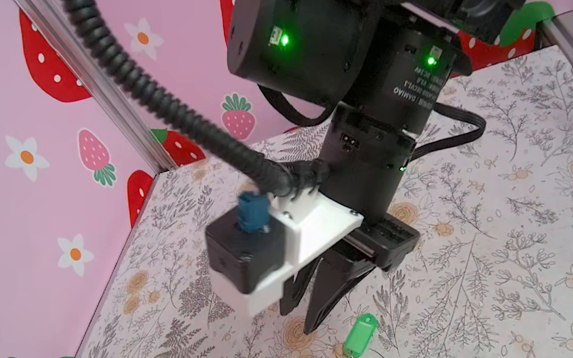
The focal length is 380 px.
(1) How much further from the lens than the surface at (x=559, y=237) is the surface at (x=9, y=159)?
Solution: 213 mm.
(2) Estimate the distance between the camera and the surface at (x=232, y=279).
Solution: 182 mm.
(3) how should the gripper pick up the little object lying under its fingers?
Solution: gently, by its long sides
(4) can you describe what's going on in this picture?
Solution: a black robot arm with a gripper reaches down over a surface covered in a plant-print pattern. a small green item lies near the fingers, and behind the arm is a pink backdrop with strawberries and white flowers.
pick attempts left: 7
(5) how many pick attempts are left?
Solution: there are 7 pick attempts left.
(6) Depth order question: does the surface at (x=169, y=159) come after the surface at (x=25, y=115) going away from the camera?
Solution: Yes.
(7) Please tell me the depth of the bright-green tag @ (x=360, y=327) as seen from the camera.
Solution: 374 mm.
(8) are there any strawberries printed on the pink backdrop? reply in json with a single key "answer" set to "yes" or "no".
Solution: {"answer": "yes"}
